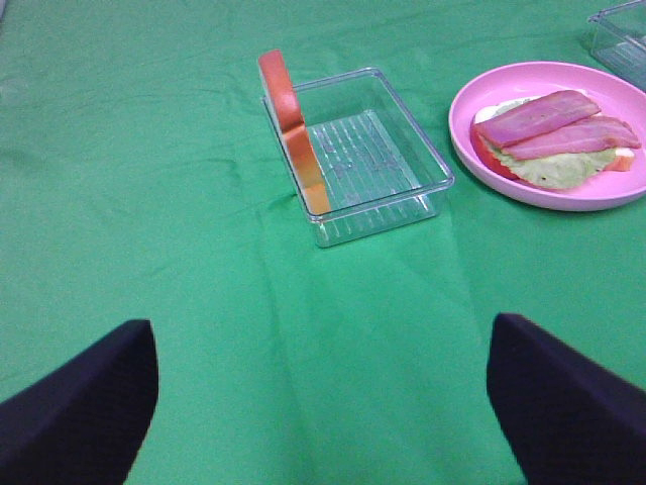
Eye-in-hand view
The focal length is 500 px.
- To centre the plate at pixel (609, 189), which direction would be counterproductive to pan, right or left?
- left
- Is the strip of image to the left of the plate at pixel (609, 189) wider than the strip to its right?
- yes
